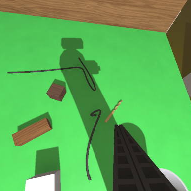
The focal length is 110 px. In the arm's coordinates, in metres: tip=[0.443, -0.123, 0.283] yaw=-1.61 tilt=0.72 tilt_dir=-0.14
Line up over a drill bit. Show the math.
Drill bit: at (112, 112)
Spot straight below the gripper: (100, 141)
Offset right in the picture: about 0.036 m
Offset up in the picture: about 0.074 m
Picture right, in the arm's axes = (cos(yaw), sin(yaw)) = (cos(-1.61), sin(-1.61)) = (-0.039, -0.999)
Picture up, in the arm's axes = (-sin(yaw), cos(yaw)) = (0.999, -0.039)
Move = offset right * picture right + offset up * picture up = 0.036 * (-0.039, -0.999) + 0.074 * (0.999, -0.039) = (0.073, -0.039) m
Target = tip + move = (0.443, -0.123) + (0.073, -0.039) = (0.516, -0.162) m
Length of the move = sqrt(0.073^2 + (-0.039)^2) = 0.083 m
Lined up before moving (within 0.02 m)? 0.083 >= 0.02, so no
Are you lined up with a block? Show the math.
Block: at (45, 182)
Spot straight below the gripper: (100, 141)
Offset right in the picture: about -0.105 m
Offset up in the picture: about -0.070 m
Picture right, in the arm's axes = (cos(yaw), sin(yaw)) = (cos(-1.61), sin(-1.61)) = (-0.039, -0.999)
Picture up, in the arm's axes = (-sin(yaw), cos(yaw)) = (0.999, -0.039)
Move = offset right * picture right + offset up * picture up = -0.105 * (-0.039, -0.999) + (-0.070) * (0.999, -0.039) = (-0.066, 0.108) m
Target = tip + move = (0.443, -0.123) + (-0.066, 0.108) = (0.377, -0.015) m
Length of the move = sqrt((-0.066)^2 + 0.108^2) = 0.127 m
Lined up (within 0.02 m)? 0.127 >= 0.02, so no
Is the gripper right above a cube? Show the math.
Cube: at (56, 92)
Spot straight below the gripper: (100, 141)
Offset right in the picture: about -0.119 m
Offset up in the picture: about 0.120 m
Picture right, in the arm's axes = (cos(yaw), sin(yaw)) = (cos(-1.61), sin(-1.61)) = (-0.039, -0.999)
Picture up, in the arm's axes = (-sin(yaw), cos(yaw)) = (0.999, -0.039)
Move = offset right * picture right + offset up * picture up = -0.119 * (-0.039, -0.999) + 0.120 * (0.999, -0.039) = (0.125, 0.114) m
Target = tip + move = (0.443, -0.123) + (0.125, 0.114) = (0.568, -0.009) m
Length of the move = sqrt(0.125^2 + 0.114^2) = 0.169 m
Lined up (within 0.02 m)? 0.169 >= 0.02, so no
